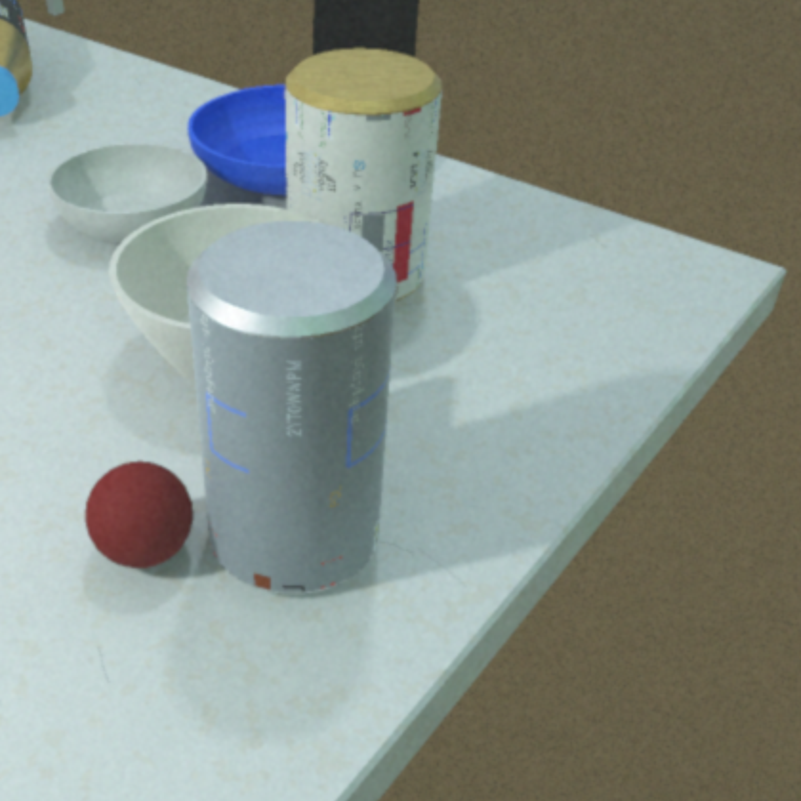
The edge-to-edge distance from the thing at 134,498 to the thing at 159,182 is 20.0 cm.
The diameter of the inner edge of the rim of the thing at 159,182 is 8.5 cm.
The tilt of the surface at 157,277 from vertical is 26°.
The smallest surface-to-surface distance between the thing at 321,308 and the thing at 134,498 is 0.5 cm.
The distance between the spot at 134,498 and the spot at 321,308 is 10.7 cm.
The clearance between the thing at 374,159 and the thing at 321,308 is 12.7 cm.
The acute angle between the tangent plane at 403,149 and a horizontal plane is 90°.
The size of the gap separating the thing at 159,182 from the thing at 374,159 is 6.0 cm.
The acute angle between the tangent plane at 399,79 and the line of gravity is 90°.
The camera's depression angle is 38°.
